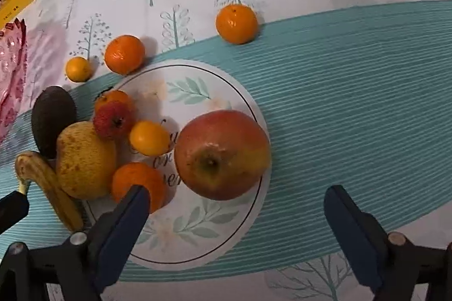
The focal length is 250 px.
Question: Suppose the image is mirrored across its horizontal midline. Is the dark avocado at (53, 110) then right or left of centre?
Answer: Left.

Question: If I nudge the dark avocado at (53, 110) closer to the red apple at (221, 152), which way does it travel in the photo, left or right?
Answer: Right.

